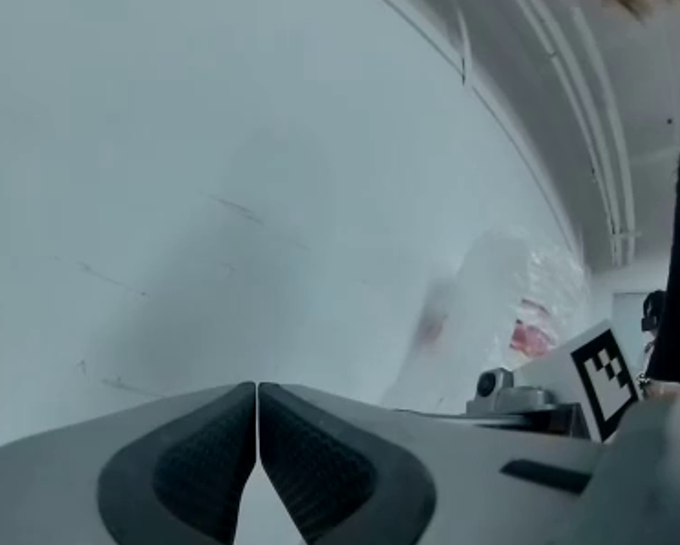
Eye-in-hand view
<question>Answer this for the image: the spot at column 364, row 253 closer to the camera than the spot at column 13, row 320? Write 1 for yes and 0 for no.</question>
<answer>0</answer>
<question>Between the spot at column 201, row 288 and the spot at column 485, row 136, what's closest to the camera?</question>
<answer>spot at column 201, row 288</answer>
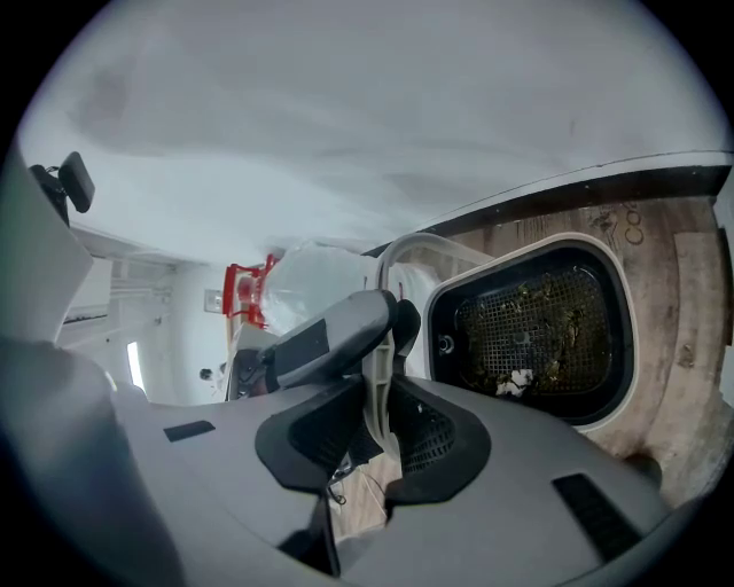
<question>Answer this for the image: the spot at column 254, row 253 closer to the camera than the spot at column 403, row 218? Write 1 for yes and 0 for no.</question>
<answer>0</answer>
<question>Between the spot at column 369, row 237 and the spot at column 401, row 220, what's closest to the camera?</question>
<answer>spot at column 401, row 220</answer>
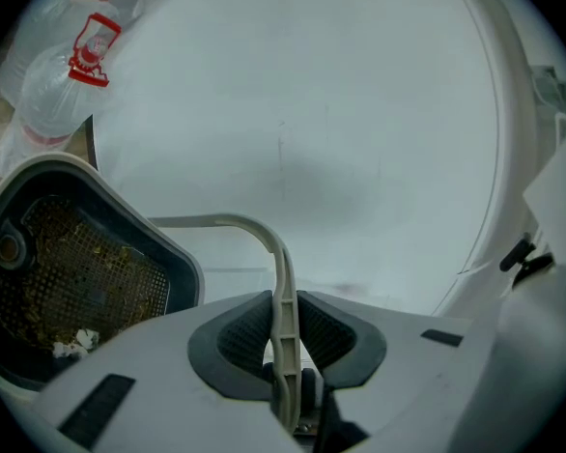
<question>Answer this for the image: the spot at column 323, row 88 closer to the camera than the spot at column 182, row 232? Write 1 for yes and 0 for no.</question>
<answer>1</answer>
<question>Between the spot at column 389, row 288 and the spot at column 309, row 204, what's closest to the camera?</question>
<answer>spot at column 309, row 204</answer>
